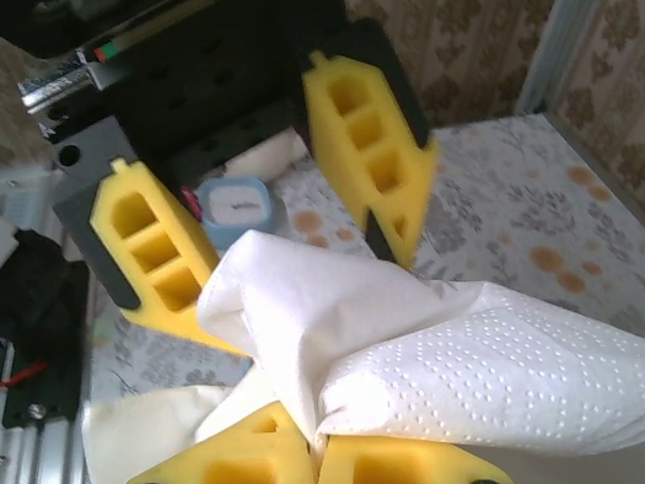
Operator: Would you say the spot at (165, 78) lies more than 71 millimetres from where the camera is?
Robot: Yes
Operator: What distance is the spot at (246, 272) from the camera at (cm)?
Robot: Maybe 8.5 centimetres.
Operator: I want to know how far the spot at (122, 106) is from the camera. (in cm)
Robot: It's 13.6 centimetres away.
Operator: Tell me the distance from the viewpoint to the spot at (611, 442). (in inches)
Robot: I'd estimate 3.1 inches.
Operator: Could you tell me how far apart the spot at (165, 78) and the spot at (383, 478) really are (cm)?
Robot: Around 11.6 centimetres, point to point.
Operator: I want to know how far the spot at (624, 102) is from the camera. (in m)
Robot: Approximately 0.691 metres.
